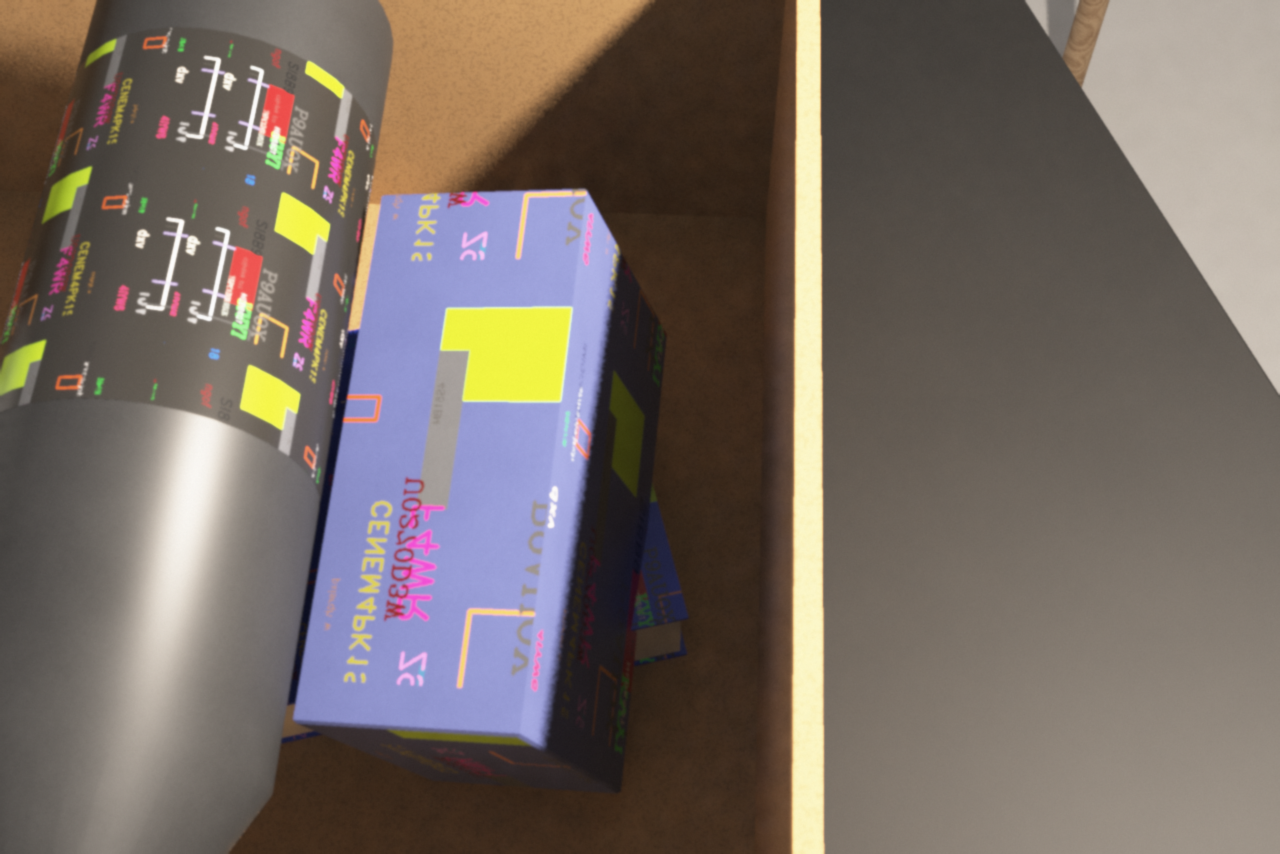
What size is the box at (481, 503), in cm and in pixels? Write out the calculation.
True size ≈ 17.2 cm
Edge pixels: (454, 781), (513, 191)
Size in the image = √((513 − 454)² + (781 − 191)²) = 593 px
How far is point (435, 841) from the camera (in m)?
0.487
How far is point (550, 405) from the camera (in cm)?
42.1
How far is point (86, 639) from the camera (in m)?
0.356
